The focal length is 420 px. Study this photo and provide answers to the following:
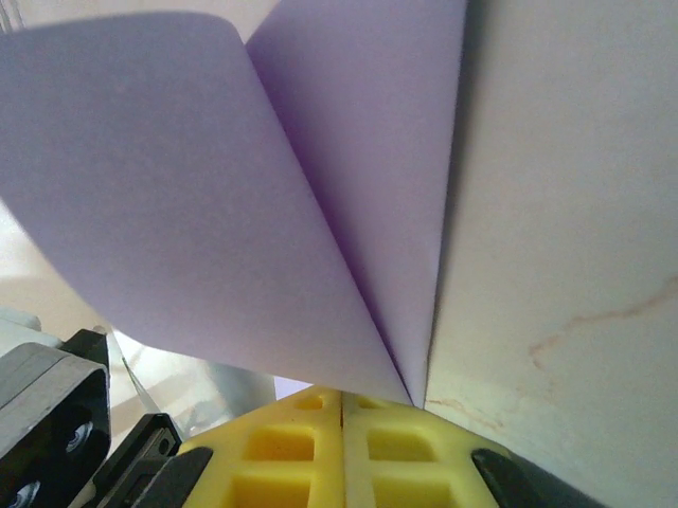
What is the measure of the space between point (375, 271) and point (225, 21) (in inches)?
1.83

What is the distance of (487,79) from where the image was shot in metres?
0.044

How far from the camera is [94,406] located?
0.409ft

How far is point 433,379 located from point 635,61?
53mm

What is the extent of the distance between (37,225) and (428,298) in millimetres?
60

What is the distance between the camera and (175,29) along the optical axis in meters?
0.061

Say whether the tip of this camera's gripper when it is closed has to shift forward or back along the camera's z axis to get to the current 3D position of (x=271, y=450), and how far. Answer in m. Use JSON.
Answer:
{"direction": "back", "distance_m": 0.021}

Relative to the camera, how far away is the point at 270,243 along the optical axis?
0.223ft

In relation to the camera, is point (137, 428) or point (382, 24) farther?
point (137, 428)

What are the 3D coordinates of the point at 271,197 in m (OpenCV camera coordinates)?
(-0.011, -0.009, 0.068)

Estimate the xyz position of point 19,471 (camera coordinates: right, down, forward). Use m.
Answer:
(-0.076, 0.052, 0.099)

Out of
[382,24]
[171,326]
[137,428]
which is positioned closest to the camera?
[382,24]

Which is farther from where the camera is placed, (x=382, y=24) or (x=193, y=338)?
(x=193, y=338)

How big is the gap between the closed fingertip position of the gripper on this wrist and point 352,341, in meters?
0.029

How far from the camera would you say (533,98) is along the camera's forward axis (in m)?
0.041

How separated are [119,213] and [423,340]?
0.170ft

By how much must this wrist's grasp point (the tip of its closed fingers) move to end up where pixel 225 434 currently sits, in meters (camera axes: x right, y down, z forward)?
(-0.020, -0.004, -0.026)

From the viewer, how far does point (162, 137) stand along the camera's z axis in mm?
63

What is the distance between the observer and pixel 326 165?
0.069 meters

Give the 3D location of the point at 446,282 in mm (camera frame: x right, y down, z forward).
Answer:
(16, 4, 60)

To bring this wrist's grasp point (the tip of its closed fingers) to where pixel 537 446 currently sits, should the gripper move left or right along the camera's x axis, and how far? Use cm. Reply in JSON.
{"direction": "right", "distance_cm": 2.7}

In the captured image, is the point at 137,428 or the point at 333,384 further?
the point at 137,428

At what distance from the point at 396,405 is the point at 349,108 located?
5.4cm

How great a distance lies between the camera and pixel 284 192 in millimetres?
69

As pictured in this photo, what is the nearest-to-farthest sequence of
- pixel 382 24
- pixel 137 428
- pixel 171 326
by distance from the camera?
pixel 382 24 < pixel 171 326 < pixel 137 428

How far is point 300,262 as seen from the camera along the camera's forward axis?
69mm
